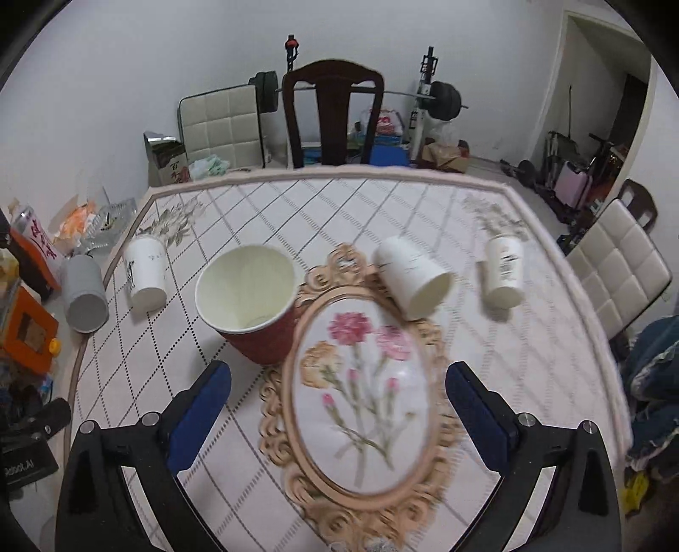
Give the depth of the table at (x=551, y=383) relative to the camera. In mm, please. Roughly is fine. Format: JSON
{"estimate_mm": 246}
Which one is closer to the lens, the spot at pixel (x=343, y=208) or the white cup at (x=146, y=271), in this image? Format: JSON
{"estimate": "white cup at (x=146, y=271)"}
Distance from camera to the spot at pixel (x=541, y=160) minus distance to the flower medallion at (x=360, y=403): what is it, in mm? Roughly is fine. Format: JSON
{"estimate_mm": 1753}
